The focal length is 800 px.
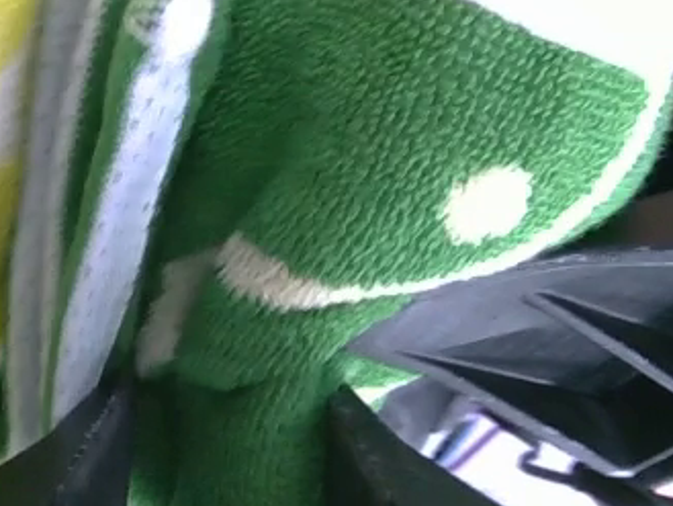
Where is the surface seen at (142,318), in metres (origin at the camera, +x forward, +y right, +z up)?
(0.131, -0.033, -0.011)

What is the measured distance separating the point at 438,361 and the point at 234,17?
70mm

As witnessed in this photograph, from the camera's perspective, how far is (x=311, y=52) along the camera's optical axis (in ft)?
0.341

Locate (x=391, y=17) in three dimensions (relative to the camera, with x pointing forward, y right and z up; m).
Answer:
(0.100, 0.006, 0.029)

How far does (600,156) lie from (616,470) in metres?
0.085

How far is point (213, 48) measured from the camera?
0.105 metres

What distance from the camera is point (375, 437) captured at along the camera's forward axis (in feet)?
0.354

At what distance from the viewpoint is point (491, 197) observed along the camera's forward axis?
0.342ft

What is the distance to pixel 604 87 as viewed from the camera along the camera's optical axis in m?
0.099

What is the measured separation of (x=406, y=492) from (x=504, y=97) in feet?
0.155

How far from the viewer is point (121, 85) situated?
10.4 centimetres

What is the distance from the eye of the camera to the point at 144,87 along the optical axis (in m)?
0.103

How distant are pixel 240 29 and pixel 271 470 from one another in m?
0.066

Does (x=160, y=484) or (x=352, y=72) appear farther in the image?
(x=160, y=484)

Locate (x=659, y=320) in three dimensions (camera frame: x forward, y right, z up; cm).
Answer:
(15.0, 5.7, -1.2)

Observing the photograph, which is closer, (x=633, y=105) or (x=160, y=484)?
(x=633, y=105)

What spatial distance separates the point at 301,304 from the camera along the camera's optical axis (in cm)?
11.2

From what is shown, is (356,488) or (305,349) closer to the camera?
(356,488)

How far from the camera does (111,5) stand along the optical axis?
103mm

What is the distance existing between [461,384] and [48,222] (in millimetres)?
79
